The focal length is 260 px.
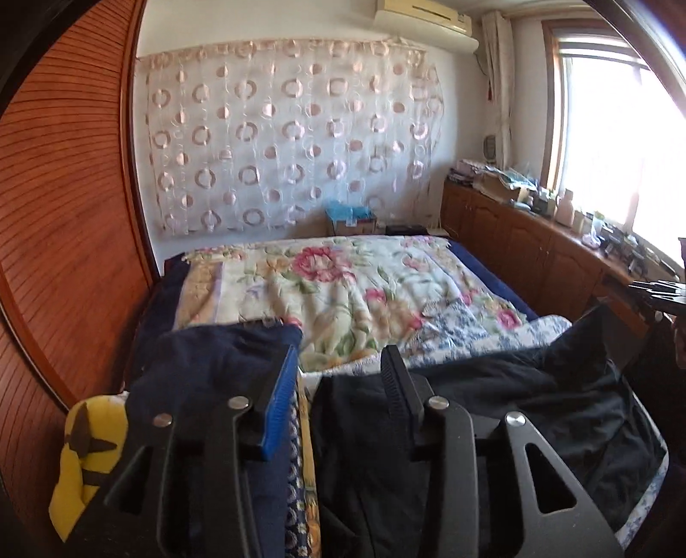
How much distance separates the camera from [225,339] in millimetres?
233

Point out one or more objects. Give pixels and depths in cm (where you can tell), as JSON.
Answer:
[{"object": "navy cloth", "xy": [206, 365], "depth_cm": 20.1}, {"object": "wooden wardrobe", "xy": [64, 215]}, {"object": "black garment", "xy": [536, 408], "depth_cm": 24.4}, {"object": "low wooden cabinet", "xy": [536, 249], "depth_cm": 124.0}, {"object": "yellow plush toy", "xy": [86, 451]}, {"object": "floral quilt", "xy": [343, 292], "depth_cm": 93.7}]

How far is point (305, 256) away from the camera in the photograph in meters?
1.16

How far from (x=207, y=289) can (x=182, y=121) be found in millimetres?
1363

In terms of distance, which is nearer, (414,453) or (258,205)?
(414,453)

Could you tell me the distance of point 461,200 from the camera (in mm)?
1876

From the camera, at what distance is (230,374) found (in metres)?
0.20

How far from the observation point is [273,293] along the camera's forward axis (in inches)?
36.40

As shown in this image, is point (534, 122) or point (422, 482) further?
point (534, 122)

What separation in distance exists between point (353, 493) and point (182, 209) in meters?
2.02

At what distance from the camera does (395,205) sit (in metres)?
2.02

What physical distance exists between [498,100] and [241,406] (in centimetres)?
237.2

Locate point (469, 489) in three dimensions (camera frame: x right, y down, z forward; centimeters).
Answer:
(2.9, 4.6, 4.0)

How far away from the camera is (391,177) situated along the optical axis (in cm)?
189.5

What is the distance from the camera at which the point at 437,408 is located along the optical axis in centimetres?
7.0

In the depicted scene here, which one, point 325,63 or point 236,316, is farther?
point 325,63

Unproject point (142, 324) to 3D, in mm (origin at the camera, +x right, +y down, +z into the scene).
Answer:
(-629, 124, 655)

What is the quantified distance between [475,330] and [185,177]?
1.94 metres
